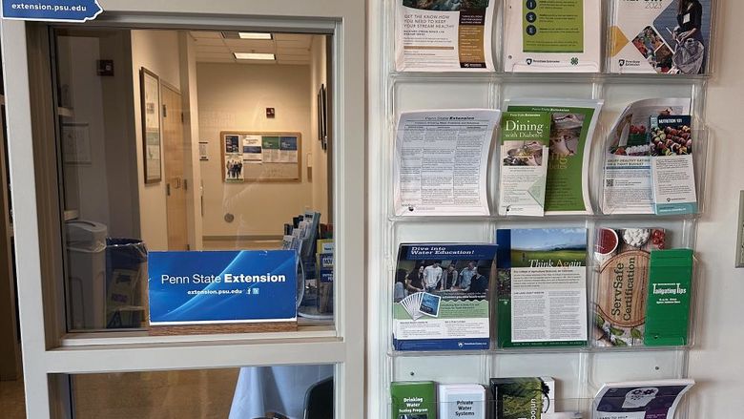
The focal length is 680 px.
The brochure with people photo @ 443,297 has a depth from the camera of 5 ft.
From the viewpoint of this photo, the point at 33,219 is 5 ft away.
The estimated distance from the green brochure @ 669,298 to the white brochure @ 443,162 is 2 ft.
The brochure @ 623,283 is at a depth of 5 ft.
A string stretched from the point at 33,219 to the brochure @ 623,283 would measure 5 ft.
In camera coordinates, the green brochure @ 669,298 has a depth of 5 ft.
Looking through the camera, the white brochure @ 443,162 is about 5 ft away.
